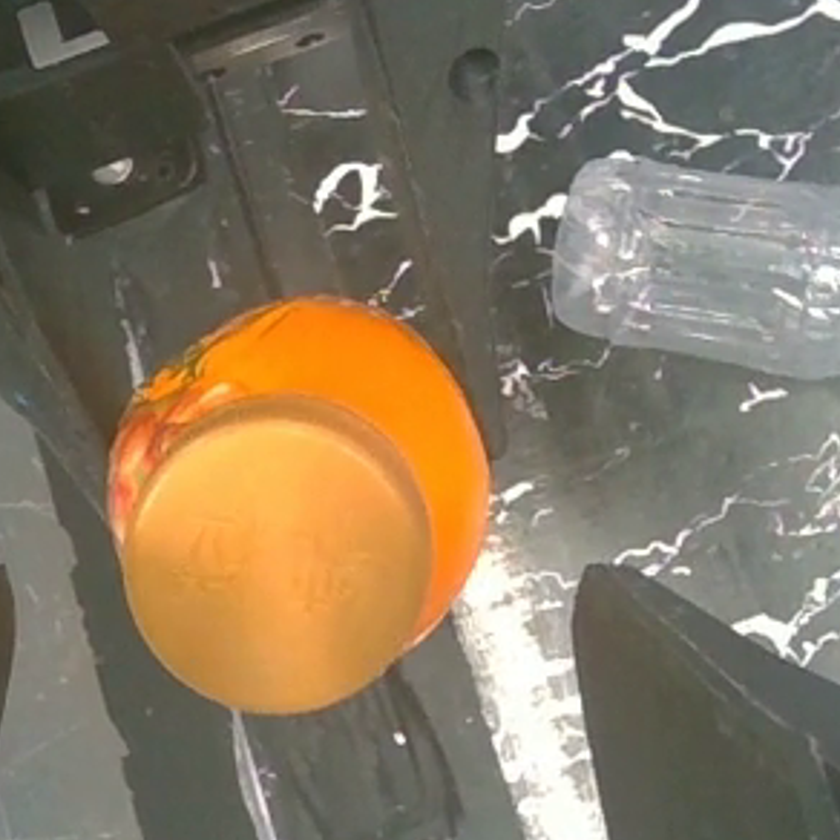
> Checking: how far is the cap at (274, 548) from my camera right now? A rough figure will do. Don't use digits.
sixteen centimetres
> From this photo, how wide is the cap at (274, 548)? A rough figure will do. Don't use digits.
four centimetres
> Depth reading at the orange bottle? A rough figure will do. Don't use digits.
sixteen centimetres
